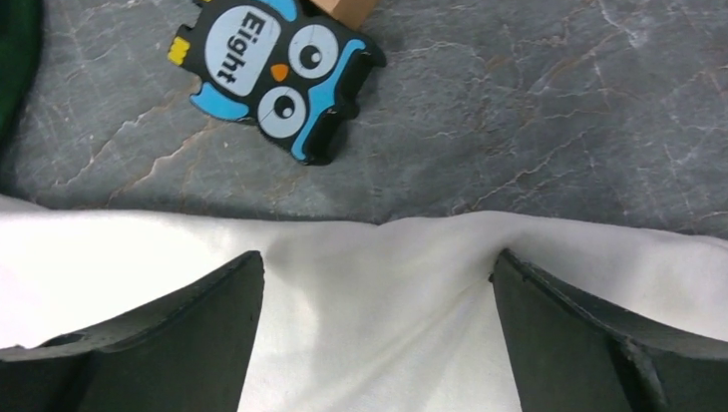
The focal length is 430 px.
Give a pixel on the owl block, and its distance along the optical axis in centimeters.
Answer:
[273, 64], 14.9 centimeters

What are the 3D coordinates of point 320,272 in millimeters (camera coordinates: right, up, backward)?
(-17, -26, -170)

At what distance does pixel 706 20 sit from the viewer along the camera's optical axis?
0.427 ft

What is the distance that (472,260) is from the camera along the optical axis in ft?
0.494

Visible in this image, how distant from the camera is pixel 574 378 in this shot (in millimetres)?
86

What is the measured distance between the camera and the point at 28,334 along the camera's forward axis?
21.1cm

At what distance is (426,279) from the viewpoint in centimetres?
15.6

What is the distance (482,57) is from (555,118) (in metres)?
0.033

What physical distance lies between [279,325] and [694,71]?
0.564 feet

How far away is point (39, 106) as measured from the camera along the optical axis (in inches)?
7.88

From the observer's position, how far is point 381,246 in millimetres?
163

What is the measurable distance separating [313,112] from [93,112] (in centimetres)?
11.2

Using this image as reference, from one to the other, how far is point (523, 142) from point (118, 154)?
0.549 ft

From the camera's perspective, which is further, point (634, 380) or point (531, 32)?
point (531, 32)

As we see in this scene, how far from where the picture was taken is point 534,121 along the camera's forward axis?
0.146m

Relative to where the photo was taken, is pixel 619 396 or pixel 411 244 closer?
pixel 619 396

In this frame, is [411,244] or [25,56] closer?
[411,244]

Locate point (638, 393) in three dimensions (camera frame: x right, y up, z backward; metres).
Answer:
(0.042, -0.029, -0.064)
